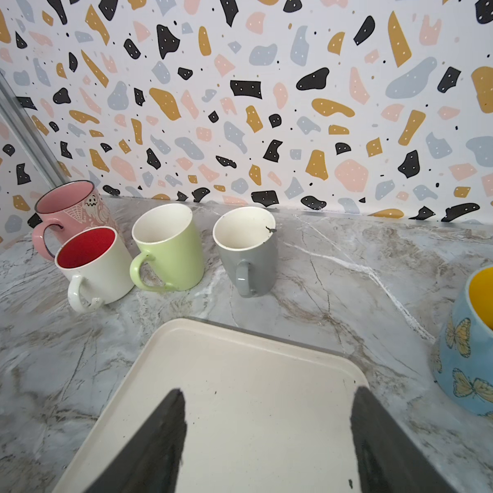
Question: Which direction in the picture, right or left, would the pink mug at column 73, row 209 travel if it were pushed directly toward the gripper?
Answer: Right

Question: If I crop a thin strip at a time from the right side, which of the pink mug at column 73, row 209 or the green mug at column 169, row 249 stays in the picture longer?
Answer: The pink mug

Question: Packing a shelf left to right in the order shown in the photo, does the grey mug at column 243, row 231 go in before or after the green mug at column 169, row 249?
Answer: After

